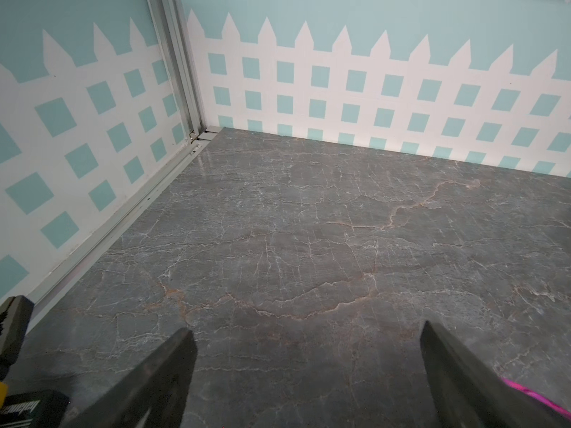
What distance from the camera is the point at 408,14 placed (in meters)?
0.314

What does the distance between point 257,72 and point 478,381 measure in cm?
44.9

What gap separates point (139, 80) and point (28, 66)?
0.438 ft

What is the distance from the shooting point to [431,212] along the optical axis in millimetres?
291

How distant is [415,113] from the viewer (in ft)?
1.270

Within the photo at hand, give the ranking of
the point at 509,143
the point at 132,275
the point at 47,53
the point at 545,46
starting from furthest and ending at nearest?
the point at 509,143
the point at 545,46
the point at 47,53
the point at 132,275

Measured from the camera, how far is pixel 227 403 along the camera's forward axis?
0.165 m

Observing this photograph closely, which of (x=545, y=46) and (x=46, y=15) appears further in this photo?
(x=545, y=46)

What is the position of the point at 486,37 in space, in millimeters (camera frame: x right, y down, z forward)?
(285, -234, 306)

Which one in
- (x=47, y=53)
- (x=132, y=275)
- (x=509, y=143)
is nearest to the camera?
(x=132, y=275)

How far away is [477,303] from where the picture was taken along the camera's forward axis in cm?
20.7

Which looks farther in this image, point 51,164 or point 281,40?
point 281,40

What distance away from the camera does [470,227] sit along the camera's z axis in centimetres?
27.4

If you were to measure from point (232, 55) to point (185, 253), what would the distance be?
12.67 inches

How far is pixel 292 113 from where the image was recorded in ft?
1.434

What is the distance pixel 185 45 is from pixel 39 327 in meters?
0.391

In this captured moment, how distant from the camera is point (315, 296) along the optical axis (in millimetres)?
215

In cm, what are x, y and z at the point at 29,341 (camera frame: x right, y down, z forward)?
(-18.5, 8.7, 19.6)

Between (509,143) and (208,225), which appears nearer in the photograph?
(208,225)

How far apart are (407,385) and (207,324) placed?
0.157 meters

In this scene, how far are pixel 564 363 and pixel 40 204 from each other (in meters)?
0.498

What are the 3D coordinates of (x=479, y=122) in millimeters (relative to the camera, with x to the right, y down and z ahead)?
(329, -145, 371)

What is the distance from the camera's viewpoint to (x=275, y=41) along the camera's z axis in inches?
14.73
